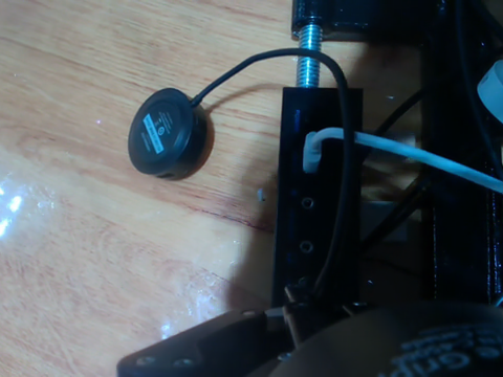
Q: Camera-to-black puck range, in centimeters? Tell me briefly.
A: Close to 31 centimeters.
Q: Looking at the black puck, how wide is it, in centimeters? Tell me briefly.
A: About 5 centimeters.
